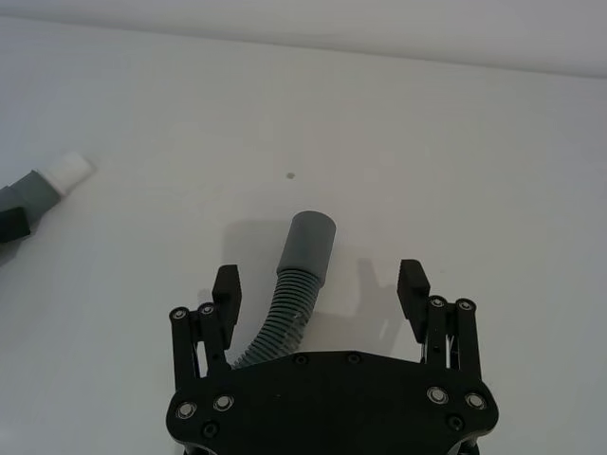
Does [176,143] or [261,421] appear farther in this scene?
[176,143]

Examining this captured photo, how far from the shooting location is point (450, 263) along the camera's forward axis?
0.749 feet

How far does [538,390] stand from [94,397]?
0.230 m

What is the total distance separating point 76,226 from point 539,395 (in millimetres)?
292

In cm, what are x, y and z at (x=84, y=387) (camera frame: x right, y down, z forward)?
(-11.7, 8.5, 19.6)

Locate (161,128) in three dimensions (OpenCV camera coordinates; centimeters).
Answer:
(-11.2, -7.7, 29.0)

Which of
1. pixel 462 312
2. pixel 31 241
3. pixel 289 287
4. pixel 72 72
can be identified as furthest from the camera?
pixel 72 72

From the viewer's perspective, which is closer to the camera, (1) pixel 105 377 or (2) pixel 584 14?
(1) pixel 105 377

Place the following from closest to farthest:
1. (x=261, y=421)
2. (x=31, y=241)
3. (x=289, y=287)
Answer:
(x=261, y=421)
(x=289, y=287)
(x=31, y=241)

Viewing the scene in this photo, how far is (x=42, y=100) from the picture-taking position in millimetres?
318

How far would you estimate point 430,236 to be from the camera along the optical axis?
23.8 cm

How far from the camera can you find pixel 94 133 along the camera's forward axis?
0.959 feet

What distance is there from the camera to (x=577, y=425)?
179 millimetres

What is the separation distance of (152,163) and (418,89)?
0.215 metres

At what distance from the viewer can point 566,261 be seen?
0.227 metres

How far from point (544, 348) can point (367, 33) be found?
0.271 metres

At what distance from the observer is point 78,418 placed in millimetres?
188

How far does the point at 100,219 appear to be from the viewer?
0.818 feet

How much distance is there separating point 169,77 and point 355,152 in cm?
18.0

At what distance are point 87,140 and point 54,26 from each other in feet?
0.597

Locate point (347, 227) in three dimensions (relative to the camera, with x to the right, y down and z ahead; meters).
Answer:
(0.027, 0.001, 0.239)

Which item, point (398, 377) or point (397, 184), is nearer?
point (398, 377)

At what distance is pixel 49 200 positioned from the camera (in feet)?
0.835
